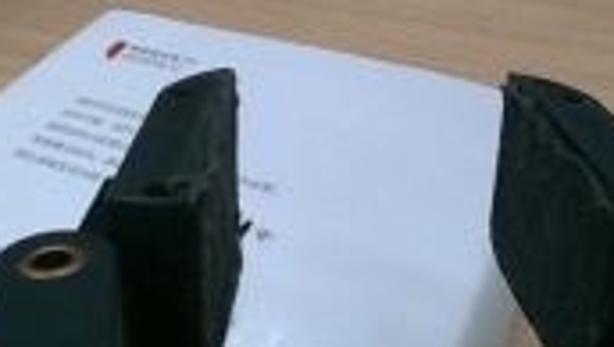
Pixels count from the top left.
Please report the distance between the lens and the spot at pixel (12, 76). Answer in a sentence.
The spot at pixel (12, 76) sits 30.0 cm from the camera.
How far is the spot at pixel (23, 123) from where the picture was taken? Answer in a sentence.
The camera sees the spot at pixel (23, 123) at a depth of 21.2 cm.
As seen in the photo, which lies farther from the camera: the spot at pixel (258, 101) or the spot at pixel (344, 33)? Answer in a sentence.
When the spot at pixel (258, 101) and the spot at pixel (344, 33) are compared by camera distance, the farther is the spot at pixel (344, 33).
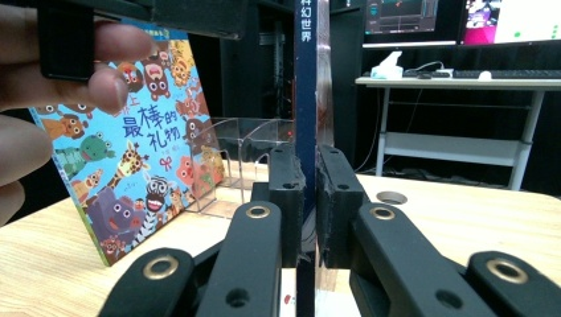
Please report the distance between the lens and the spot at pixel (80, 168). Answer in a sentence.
The spot at pixel (80, 168) sits 32.1 cm from the camera.
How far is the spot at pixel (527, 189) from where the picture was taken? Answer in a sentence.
The camera sees the spot at pixel (527, 189) at a depth of 182.5 cm.
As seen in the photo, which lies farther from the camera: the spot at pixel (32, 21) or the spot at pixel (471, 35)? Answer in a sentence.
When the spot at pixel (32, 21) and the spot at pixel (471, 35) are compared by camera distance, the farther is the spot at pixel (471, 35).
